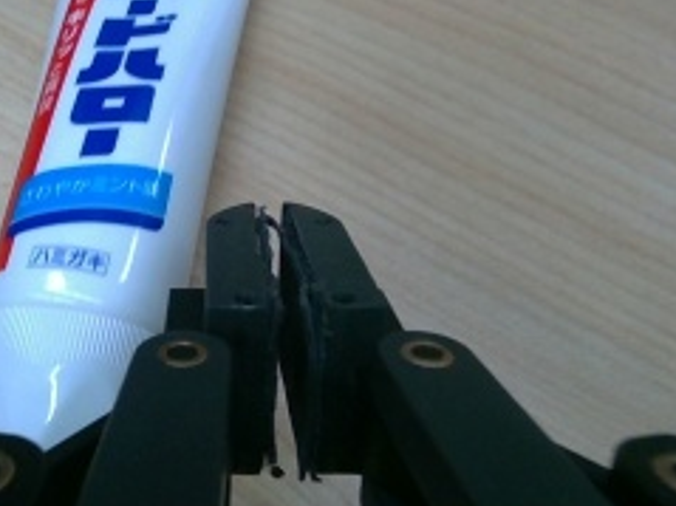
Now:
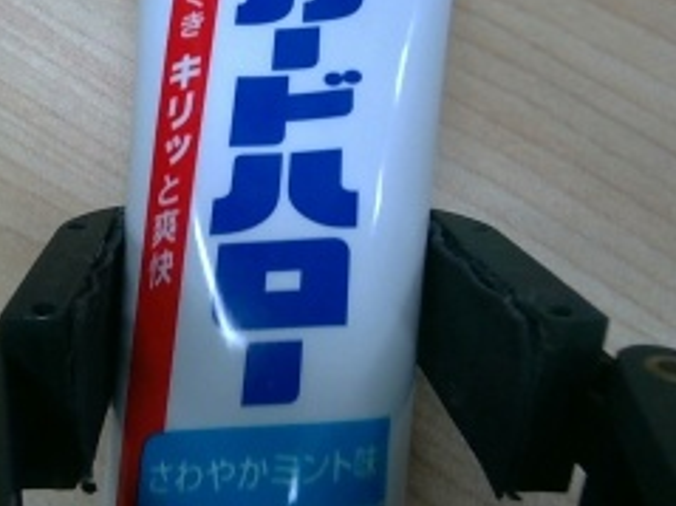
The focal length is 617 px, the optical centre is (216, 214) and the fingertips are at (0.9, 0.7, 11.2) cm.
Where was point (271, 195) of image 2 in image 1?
[115, 66]
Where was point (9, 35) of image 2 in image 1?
out of view
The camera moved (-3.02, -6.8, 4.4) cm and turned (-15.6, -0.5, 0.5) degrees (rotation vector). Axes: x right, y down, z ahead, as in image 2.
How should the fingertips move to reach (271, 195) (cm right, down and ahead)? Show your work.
Same point in image 1: (115, 66)
Lens distortion: small
Corrected for the turn = (115, 66) rotated by (15.6, 0.5, -0.5) degrees = (107, -128)
Disparity in y = -128 − 195 = -323 px
Pixels from centre = -128 − 214 = -342 px
Depth = (focal length × move down − pixels from centre × move ahead) ÷ disparity = (617 × (-6.8) − (-342) × 4.4) ÷ (-323) = (-4195.6 − (-1504.8)) ÷ (-323) = -2690.8 ÷ (-323) = 8.3 cm
Right of the camera = (x − centre x) × depth ÷ focal length = (271 − 216) × 8.3 ÷ 617 = 0.7 cm
Down from the camera = (y − centre y) × depth ÷ focal length = (195 − 214) × 8.3 ÷ 617 = -0.3 cm
Offset = (right, down, depth) − fingertips = (0.7, -0.3, 8.3) − (0.9, 0.7, 11.2) = (-0.2, -1.0, -2.9) cm
Between the fingers? maybe
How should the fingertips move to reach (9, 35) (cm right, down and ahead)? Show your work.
Same point in image 1: out of view, so can't triangulate
Depth by eye ≈ 12.1 cm
Right of the camera = (x − centre x) × depth ÷ focal length = (9 − 216) × 12.1 ÷ 617 = -4.1 cm
Down from the camera = (y − centre y) × depth ÷ focal length = (35 − 214) × 12.1 ÷ 617 = -3.5 cm
Offset = (right, down, depth) − fingertips = (-4.1, -3.5, 12.1) − (0.9, 0.7, 11.2) = (-5.0, -4.2, 0.9) cm
Between the fingers? no
